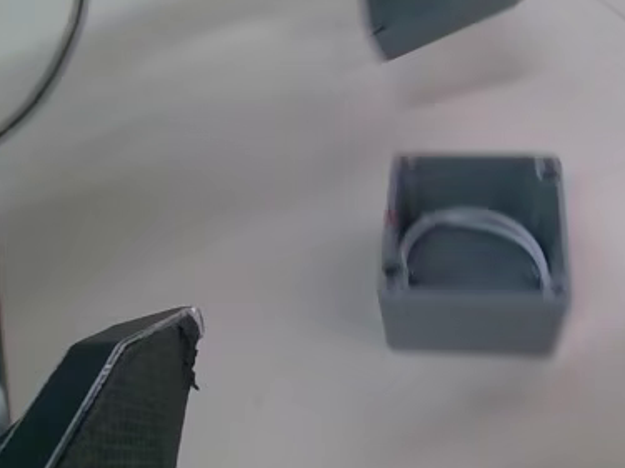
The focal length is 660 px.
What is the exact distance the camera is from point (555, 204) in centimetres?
26.0

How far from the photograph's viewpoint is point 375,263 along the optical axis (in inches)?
11.71

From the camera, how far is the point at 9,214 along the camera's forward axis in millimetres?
365

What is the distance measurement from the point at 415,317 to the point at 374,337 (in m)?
0.037

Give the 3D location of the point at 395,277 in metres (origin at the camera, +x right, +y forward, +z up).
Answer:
(0.031, 0.242, -0.016)

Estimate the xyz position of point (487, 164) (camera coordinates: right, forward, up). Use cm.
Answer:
(7.4, 27.4, 3.0)

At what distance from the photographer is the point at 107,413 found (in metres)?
0.073

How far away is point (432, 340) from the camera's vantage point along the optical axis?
0.837 feet

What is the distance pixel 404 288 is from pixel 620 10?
28.1 centimetres

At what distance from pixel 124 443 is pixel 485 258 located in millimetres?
229

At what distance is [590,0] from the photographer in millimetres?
414

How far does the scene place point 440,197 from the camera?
28.9 centimetres

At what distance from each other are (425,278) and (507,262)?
0.121 ft

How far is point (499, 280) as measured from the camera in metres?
0.274

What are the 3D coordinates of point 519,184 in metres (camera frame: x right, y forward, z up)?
(0.090, 0.279, 0.022)

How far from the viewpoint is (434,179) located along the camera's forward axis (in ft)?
0.924
